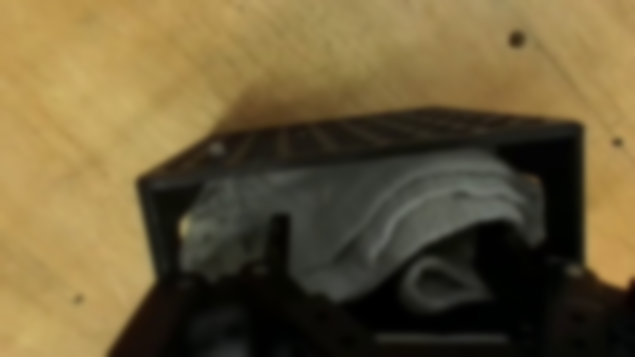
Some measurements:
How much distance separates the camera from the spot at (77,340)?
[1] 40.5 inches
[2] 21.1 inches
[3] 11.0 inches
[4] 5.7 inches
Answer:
[3] 11.0 inches
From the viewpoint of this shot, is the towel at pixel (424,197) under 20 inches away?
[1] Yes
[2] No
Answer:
[1] Yes
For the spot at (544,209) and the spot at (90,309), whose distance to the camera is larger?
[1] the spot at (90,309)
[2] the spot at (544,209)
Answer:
[1] the spot at (90,309)
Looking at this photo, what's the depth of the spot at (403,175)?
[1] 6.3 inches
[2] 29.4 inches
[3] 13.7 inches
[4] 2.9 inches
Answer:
[1] 6.3 inches
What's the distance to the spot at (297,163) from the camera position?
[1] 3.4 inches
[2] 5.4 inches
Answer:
[2] 5.4 inches
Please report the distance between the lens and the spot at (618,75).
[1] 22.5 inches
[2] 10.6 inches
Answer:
[2] 10.6 inches
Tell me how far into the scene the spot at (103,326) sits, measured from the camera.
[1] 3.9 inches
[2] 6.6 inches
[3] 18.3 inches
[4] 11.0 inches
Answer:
[4] 11.0 inches
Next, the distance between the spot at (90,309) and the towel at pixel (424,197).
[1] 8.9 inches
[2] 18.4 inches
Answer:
[1] 8.9 inches
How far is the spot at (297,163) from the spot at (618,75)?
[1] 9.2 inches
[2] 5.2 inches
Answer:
[1] 9.2 inches
